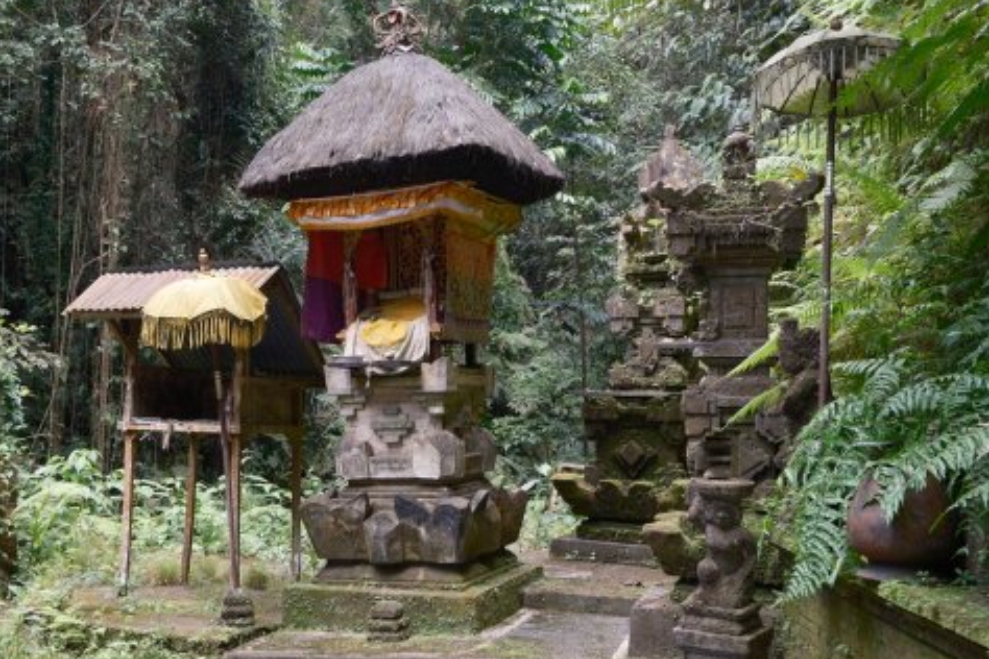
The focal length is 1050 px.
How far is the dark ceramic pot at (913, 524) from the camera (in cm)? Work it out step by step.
Endpoints: (845, 523), (959, 523)
Actual span ≈ 36.8 cm
Apparent span = 959 - 845 = 114 px
Depth = focal length × actual span / apparent span = 1050 × 36.8 / 114 = 338.9 cm
